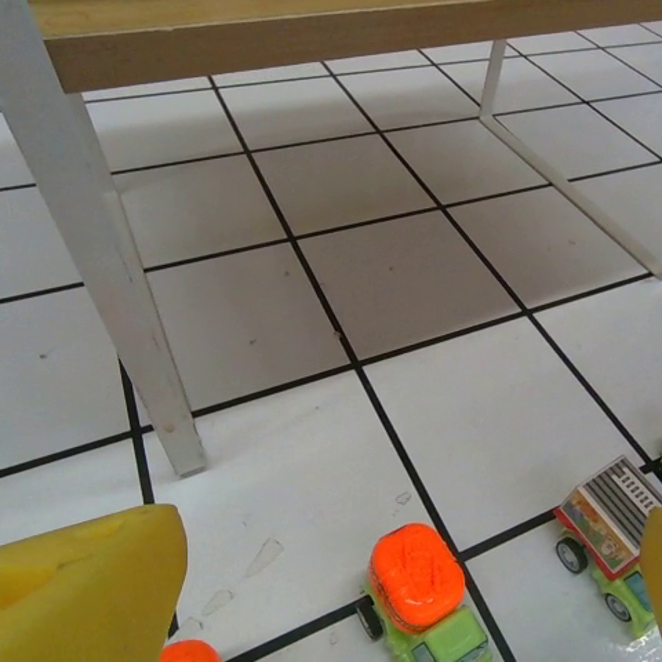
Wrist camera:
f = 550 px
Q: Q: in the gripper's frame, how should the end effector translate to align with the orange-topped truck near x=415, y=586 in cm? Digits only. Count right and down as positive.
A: [0.1, 6.9]
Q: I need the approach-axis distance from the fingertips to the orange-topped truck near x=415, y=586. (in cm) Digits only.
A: 4.4
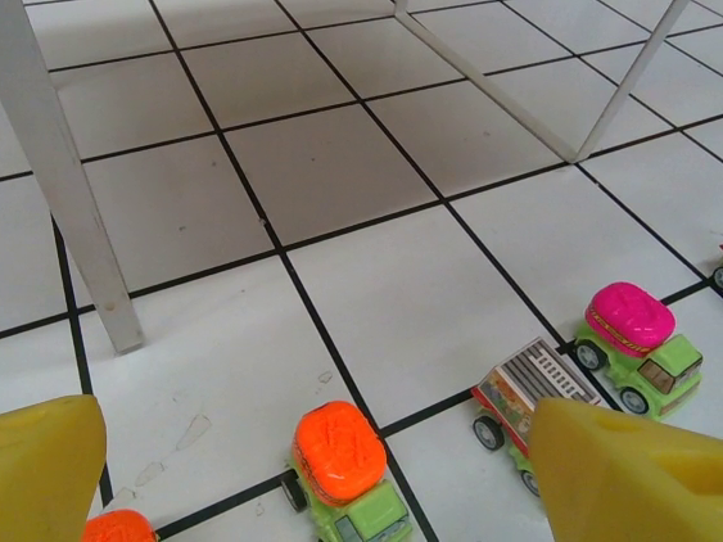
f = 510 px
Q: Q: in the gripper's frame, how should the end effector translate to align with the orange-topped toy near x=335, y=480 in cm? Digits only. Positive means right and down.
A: [0.6, 6.4]
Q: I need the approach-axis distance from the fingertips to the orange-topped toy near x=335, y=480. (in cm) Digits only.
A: 3.7
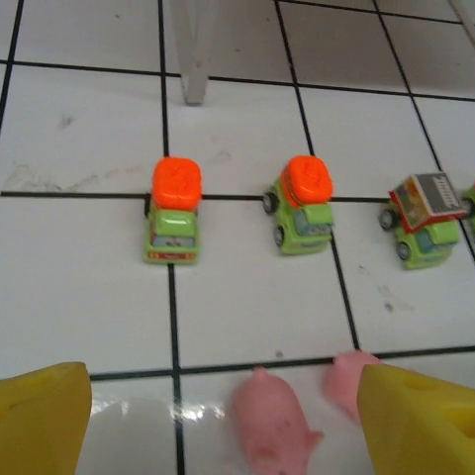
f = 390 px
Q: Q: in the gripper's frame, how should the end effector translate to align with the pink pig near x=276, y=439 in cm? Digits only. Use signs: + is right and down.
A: [2.3, 7.6]
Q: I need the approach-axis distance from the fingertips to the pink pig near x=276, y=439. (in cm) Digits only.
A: 4.1
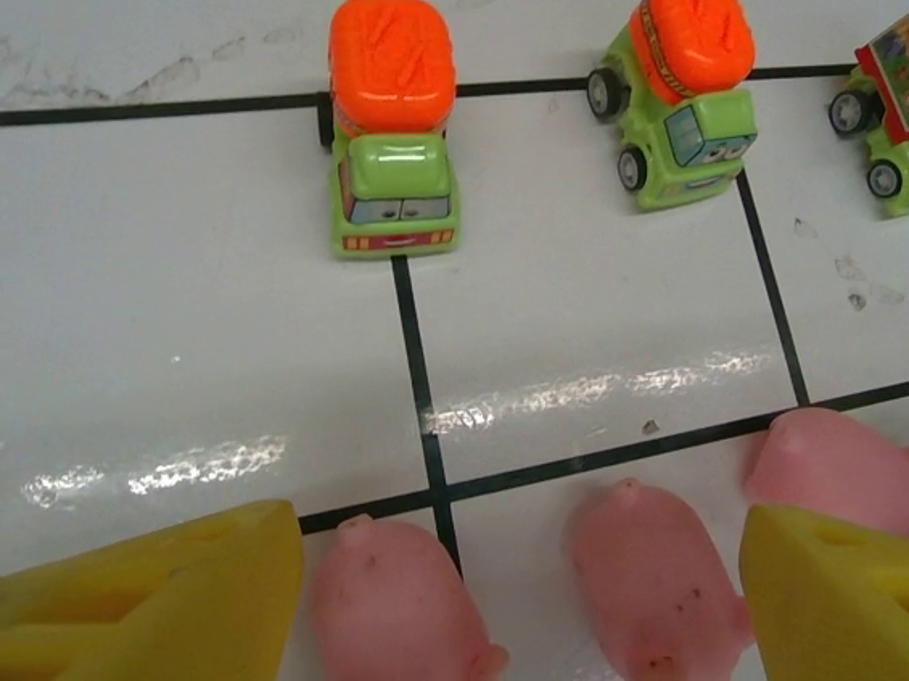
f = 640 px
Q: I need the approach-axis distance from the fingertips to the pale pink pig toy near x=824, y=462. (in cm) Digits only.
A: 4.2
